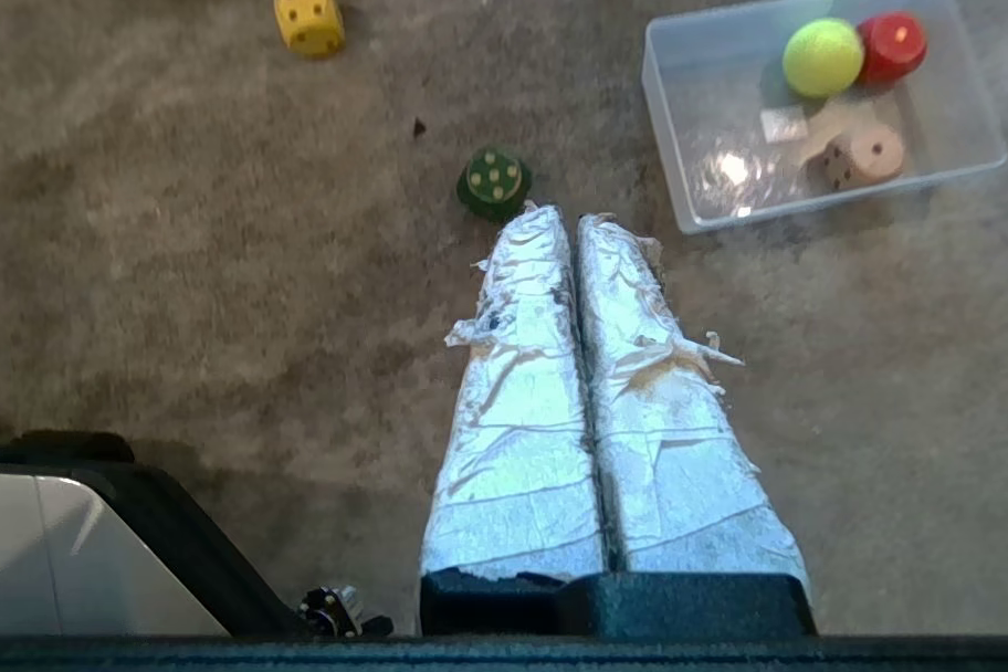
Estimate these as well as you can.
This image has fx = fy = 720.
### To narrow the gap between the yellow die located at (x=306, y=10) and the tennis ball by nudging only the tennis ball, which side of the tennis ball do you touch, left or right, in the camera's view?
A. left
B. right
B

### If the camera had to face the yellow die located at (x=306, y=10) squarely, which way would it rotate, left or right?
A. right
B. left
B

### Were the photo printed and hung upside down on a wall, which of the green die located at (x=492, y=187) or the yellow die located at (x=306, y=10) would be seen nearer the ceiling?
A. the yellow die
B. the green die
B

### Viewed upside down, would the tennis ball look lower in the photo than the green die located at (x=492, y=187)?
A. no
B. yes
B

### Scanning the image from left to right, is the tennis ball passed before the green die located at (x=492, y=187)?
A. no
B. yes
A

